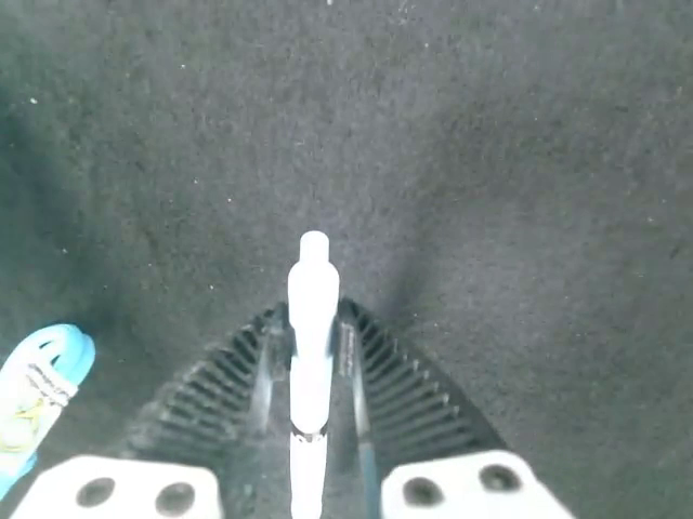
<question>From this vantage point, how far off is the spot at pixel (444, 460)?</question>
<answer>80 millimeters.</answer>
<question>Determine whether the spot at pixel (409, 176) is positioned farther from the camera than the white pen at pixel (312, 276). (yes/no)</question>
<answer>Yes.</answer>
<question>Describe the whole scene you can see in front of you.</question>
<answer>My two ribbed dark fingers are around a slim white pen-like object at the bottom centre of the view. Beneath is a dark grey, felt-like surface with a few light specks, mostly empty. At the lower left edge there is a light-blue looped bundle with a white printed band, partly cut off by the frame.</answer>
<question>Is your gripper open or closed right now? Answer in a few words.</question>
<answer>Mostly closed, around a white object.</answer>
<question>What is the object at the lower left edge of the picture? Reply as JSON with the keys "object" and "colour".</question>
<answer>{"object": "bundle that looks like folded cord or laces with a printed paper band", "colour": "light blue and white"}</answer>
